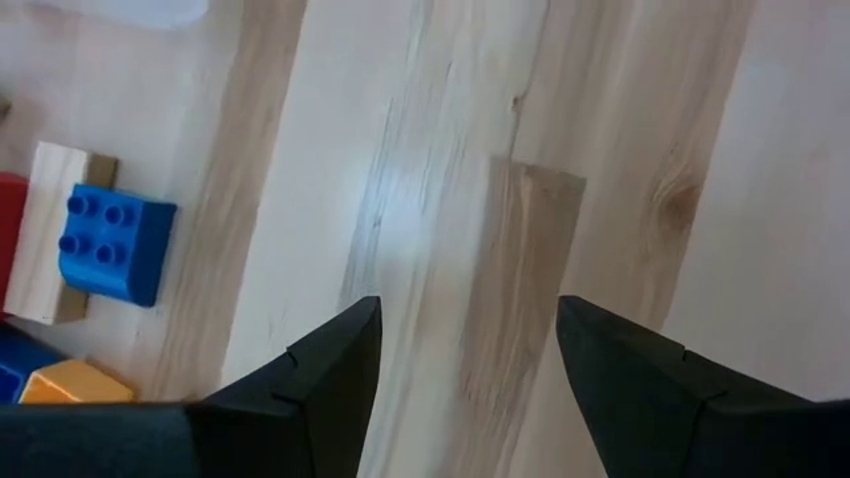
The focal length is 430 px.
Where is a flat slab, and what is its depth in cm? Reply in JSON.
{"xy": [52, 231], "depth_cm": 17.9}
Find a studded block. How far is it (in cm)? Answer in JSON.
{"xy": [117, 246], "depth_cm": 17.1}
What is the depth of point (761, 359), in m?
0.168
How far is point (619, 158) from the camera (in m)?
0.171
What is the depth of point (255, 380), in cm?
6.4
